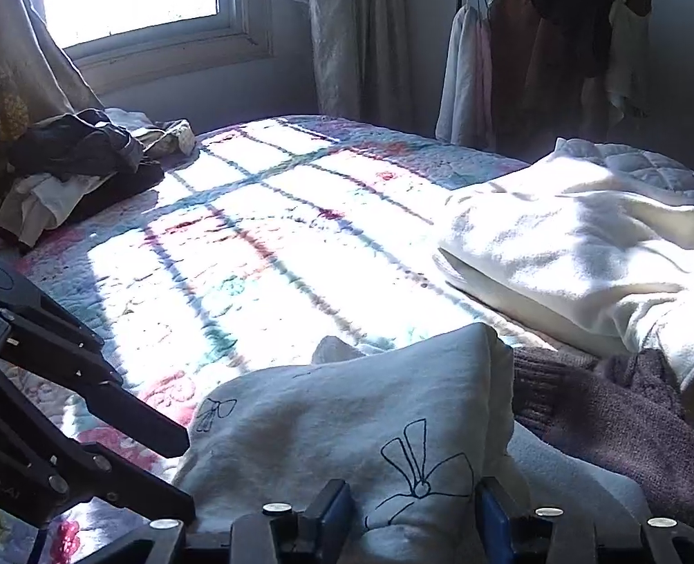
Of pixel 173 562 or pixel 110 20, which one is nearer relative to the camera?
pixel 173 562

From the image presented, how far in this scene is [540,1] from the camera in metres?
1.102

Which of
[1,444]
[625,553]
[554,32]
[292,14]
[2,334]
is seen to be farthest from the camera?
[292,14]

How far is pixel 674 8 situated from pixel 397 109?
3.523ft

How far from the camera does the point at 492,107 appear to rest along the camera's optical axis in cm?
132.6

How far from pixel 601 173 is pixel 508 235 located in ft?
0.590

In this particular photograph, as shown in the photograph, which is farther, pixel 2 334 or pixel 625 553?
pixel 2 334

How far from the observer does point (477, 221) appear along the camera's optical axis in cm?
54.5

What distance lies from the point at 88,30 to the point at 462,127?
125.7 cm

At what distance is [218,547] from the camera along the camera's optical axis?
0.264 ft

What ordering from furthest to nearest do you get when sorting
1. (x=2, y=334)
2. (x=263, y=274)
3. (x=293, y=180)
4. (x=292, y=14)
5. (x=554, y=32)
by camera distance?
(x=292, y=14) → (x=554, y=32) → (x=293, y=180) → (x=263, y=274) → (x=2, y=334)

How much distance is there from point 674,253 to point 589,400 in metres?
0.230

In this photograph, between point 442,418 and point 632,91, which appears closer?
point 442,418

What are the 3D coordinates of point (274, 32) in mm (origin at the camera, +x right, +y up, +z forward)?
(-298, 966, 1804)

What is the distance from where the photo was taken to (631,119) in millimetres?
1114

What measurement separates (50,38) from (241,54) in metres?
0.818

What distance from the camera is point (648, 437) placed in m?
0.292

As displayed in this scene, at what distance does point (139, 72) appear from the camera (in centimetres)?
152.4

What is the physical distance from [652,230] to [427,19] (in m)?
1.569

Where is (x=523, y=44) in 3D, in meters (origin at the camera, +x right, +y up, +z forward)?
(0.436, 0.648, 1.207)

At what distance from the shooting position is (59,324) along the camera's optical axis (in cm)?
21.0

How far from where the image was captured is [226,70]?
1.734 meters

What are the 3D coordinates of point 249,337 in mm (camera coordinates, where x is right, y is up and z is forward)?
(-103, -56, 535)
